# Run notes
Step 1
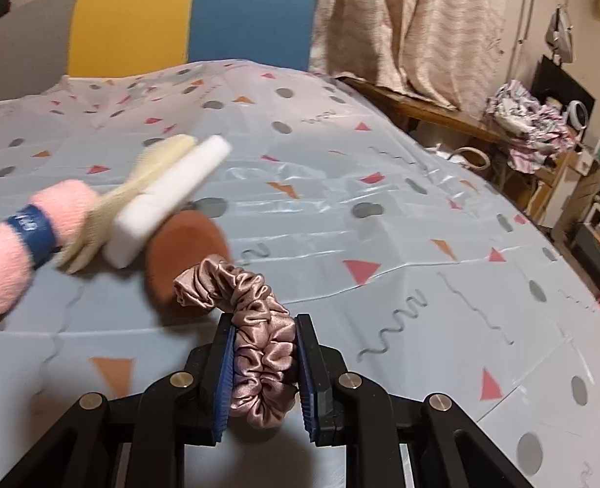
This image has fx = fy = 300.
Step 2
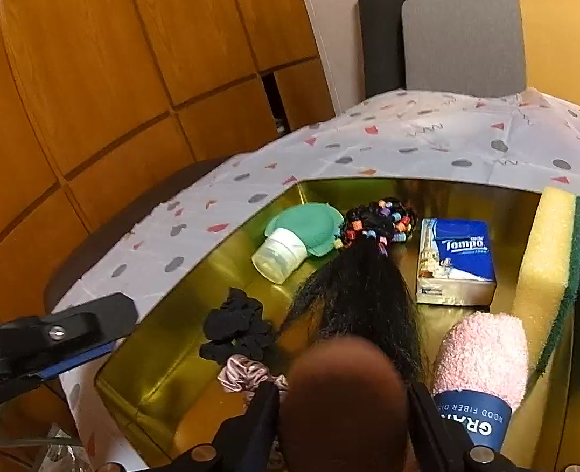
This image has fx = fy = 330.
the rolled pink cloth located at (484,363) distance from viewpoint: 12 cm
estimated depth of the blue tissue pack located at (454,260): 19 cm
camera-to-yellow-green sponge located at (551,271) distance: 11 cm
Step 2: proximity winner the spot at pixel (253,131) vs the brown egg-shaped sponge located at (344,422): The brown egg-shaped sponge located at (344,422)
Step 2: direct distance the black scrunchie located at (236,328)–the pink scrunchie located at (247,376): 4 cm
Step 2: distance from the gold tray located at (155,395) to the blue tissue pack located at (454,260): 24 cm
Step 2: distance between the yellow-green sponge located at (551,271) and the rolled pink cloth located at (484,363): 5 cm
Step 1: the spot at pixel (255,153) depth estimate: 32 cm
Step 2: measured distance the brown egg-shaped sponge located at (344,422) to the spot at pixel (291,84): 133 cm
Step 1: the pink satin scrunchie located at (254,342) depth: 10 cm
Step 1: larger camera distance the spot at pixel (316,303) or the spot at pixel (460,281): The spot at pixel (460,281)
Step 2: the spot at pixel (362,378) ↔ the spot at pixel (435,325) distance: 13 cm
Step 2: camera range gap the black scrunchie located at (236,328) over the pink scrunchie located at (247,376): 3 cm
